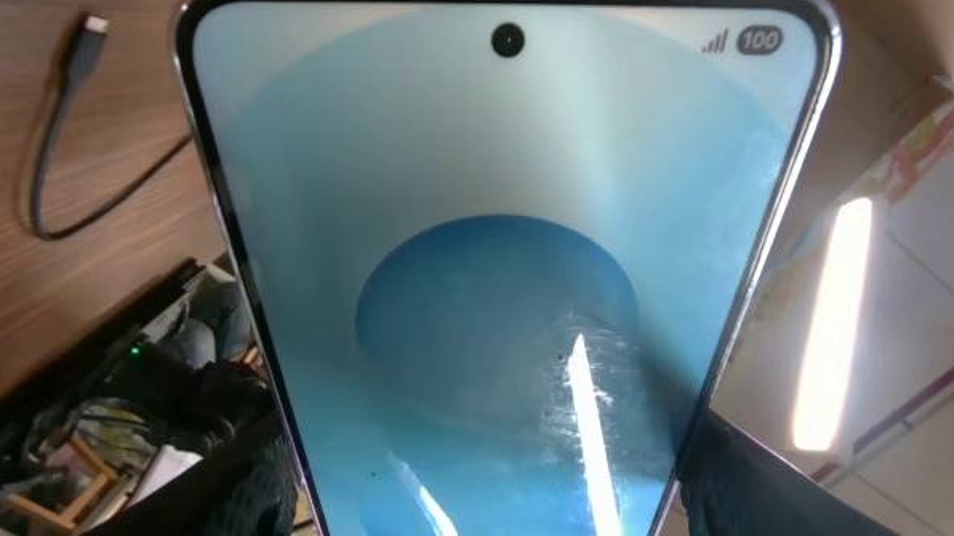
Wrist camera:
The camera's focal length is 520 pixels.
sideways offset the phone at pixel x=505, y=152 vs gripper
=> 0.3 cm to the right.
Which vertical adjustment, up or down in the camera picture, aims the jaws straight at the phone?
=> Up.
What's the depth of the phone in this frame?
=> 5.9 cm.
